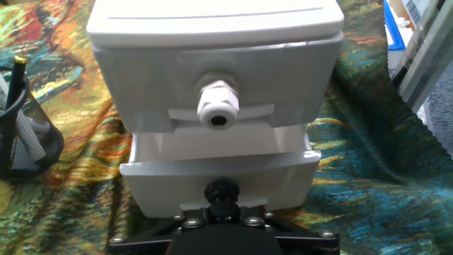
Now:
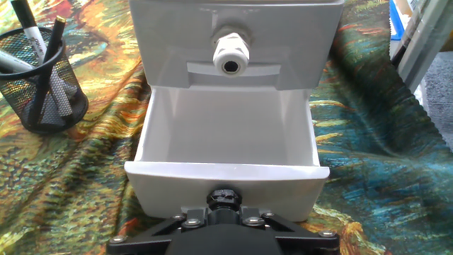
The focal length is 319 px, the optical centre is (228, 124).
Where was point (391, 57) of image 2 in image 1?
[391, 76]
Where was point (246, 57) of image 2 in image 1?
[235, 109]
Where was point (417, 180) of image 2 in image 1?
[426, 216]
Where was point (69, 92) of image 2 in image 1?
[41, 131]
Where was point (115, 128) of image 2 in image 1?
[93, 171]
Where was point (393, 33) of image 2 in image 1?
[390, 43]
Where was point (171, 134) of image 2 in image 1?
hidden
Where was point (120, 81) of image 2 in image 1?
[98, 112]
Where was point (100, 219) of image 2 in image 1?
out of view
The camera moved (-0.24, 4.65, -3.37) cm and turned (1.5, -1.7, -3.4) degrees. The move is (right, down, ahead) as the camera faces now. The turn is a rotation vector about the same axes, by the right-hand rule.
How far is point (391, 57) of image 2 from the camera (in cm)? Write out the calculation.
Same point in image 1: (391, 76)
Lens distortion: small
Without the rotation = (391, 76) rotated by (-1.5, 1.7, 3.4) degrees = (405, 94)
Disparity in y = 94 - 57 = 37 px
Pixels from centre = 94 - 124 = -30 px
Depth = (focal length · move down - pixels from centre · move ahead) / disparity = (319 · 4.65 - (-30) · (-3.37)) / 37 = (1483.35 - 101.1) / 37 = 1382.25 / 37 = 37.4 cm
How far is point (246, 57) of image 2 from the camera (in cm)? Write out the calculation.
Same point in image 1: (235, 109)
Lens distortion: small
Without the rotation = (235, 109) rotated by (-1.5, 1.7, 3.4) degrees = (245, 118)
Disparity in y = 118 - 57 = 61 px
Pixels from centre = 118 - 124 = -6 px
Depth = (focal length · move down - pixels from centre · move ahead) / disparity = (319 · 4.65 - (-6) · (-3.37)) / 61 = (1483.35 - 20.22) / 61 = 1463.13 / 61 = 24.0 cm
